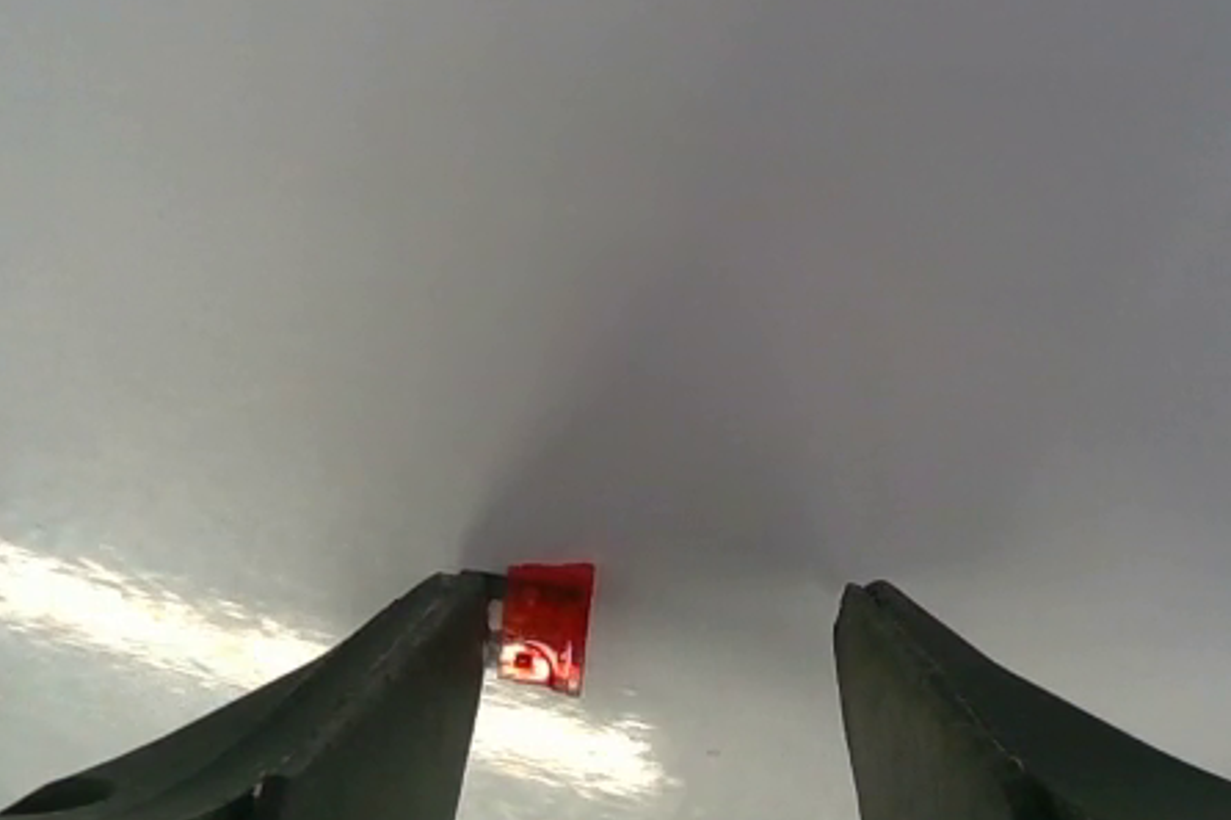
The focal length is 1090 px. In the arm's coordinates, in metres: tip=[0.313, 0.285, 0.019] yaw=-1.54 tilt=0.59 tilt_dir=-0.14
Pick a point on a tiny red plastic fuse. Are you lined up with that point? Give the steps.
Tiny red plastic fuse: at (547, 603)
Spot straight below the gripper: (637, 586)
Gap right in the picture ≈ -0.012 m
Gap up in the picture ≈ -0.001 m
Picture right, in the arm's axes = (cos(yaw), sin(yaw)) = (cos(-1.54), sin(-1.54)) = (0.031, -1.000)
Picture up, in the arm's axes = (-sin(yaw), cos(yaw)) = (1.000, 0.031)
Move = gap right × picture right + gap up × picture up = -0.012 × (0.031, -1.000) + (-0.001) × (1.000, 0.031) = (-0.001, 0.012) m
Target = tip + move = (0.313, 0.285) + (-0.001, 0.012) = (0.312, 0.297) m
Length of the move = √((-0.001)² + 0.012²) = 0.012 m
Lined up (within 0.02 m)? 0.012 < 0.02, so yes
